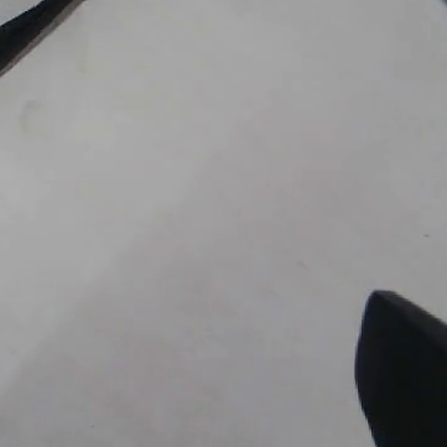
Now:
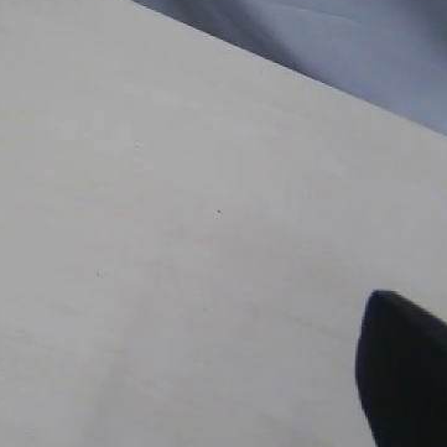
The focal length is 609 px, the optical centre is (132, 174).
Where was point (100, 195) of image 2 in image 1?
[331, 184]
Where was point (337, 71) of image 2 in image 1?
out of view
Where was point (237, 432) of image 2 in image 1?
hidden
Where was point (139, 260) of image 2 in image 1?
[349, 262]
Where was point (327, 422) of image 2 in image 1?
out of view
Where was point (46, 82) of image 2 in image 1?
[311, 46]
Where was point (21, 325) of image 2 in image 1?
[234, 289]
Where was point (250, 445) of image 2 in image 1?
out of view
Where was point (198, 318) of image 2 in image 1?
hidden
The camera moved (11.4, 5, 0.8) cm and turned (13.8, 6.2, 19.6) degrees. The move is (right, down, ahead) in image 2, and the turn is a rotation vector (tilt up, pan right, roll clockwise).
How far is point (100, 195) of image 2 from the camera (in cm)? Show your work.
Same point in image 1: (331, 184)
Lens distortion: small
Without the rotation = (331, 184) rotated by (-13.8, -6.2, -19.6) degrees = (281, 272)
Parallax in x = 281 - 100 = 181 px
Pixels from centre = 281 - 132 = 149 px
Depth = (focal length * move right - pixels from centre * move ahead) / parallax = (609 * 11.4 - 149 * 0.8) / 181 = (6942.6 - 119.2) / 181 = 6823.4 / 181 = 37.7 cm
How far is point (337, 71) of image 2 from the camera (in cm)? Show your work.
Same point in image 1: out of view, so can't triangulate
Estimated depth: about 73.1 cm
